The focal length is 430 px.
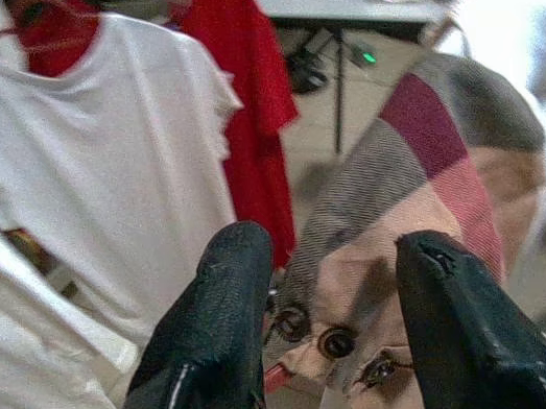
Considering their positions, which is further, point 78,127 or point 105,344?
point 78,127

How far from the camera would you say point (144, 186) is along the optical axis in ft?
2.311

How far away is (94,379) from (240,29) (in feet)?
1.845

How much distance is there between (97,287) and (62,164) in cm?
26.6

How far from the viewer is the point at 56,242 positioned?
27.85 inches

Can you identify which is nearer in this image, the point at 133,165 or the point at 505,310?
the point at 505,310

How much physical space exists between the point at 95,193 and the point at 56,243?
11.1 centimetres

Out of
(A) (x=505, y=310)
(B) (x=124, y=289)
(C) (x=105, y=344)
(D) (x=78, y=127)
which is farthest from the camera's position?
(B) (x=124, y=289)

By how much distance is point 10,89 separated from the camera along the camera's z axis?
0.553 m

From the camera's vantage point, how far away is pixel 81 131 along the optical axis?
615mm

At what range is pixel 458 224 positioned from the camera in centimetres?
12.2

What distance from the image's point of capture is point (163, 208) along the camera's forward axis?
2.437 feet

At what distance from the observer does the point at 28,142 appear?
605 millimetres

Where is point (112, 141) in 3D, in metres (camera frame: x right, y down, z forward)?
(-0.236, -0.092, 0.638)

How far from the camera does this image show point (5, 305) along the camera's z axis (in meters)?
0.440

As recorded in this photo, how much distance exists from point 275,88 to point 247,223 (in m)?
0.701

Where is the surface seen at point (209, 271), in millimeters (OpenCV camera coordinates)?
(-11, 12, 75)

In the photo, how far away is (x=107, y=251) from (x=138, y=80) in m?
0.323

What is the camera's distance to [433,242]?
3.37 inches

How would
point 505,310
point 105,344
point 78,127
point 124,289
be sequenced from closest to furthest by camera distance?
point 505,310
point 105,344
point 78,127
point 124,289

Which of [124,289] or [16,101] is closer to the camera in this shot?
[16,101]

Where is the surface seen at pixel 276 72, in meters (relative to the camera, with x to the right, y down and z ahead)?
(0.006, -0.235, 0.763)

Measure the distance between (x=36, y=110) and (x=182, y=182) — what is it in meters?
0.234
